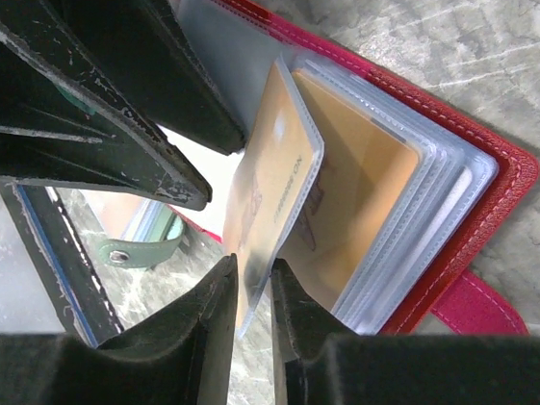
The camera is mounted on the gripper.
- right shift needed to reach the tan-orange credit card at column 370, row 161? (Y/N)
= Y
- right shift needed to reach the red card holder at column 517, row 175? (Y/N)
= Y
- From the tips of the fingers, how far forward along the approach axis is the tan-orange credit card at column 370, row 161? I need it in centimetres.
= 0.6
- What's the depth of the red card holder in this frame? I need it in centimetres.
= 11.2
